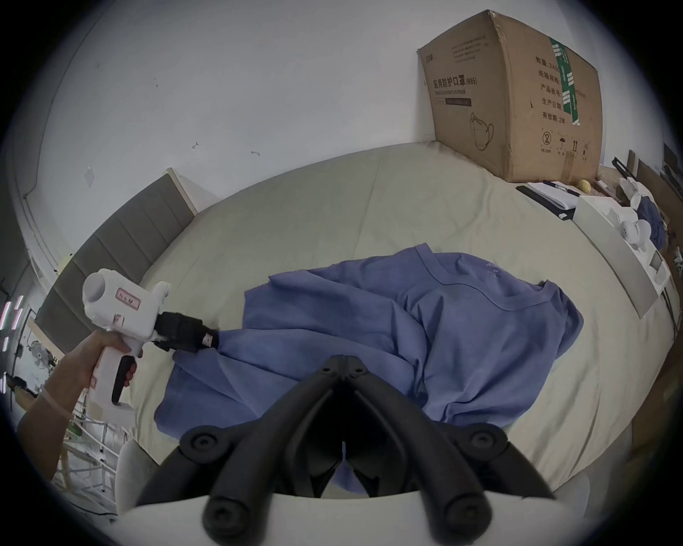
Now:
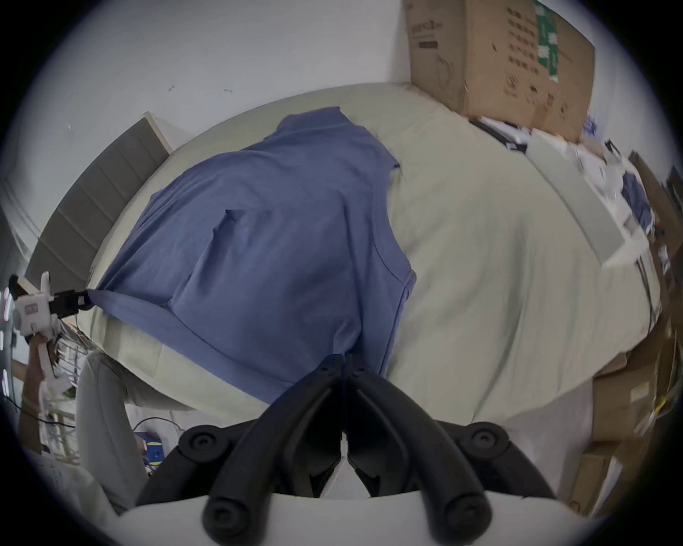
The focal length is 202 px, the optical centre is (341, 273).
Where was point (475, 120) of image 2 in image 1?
[523, 187]
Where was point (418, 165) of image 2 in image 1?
[511, 265]
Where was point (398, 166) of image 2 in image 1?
[497, 270]
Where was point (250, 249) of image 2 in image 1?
hidden
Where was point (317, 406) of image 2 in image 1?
on the gripper
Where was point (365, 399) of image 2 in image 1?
on the gripper
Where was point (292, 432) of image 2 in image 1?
on the gripper
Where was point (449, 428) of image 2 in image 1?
on the gripper
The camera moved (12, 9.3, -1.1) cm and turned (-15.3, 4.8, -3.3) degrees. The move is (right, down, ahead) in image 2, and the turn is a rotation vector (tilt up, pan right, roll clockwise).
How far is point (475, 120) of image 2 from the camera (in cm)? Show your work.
Match in image 1: (523, 187)
Lens distortion: too large to triangulate
Depth ≈ 33.5 cm
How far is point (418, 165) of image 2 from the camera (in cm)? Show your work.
Match in image 1: (511, 265)
Lens distortion: too large to triangulate
Depth ≈ 24.6 cm
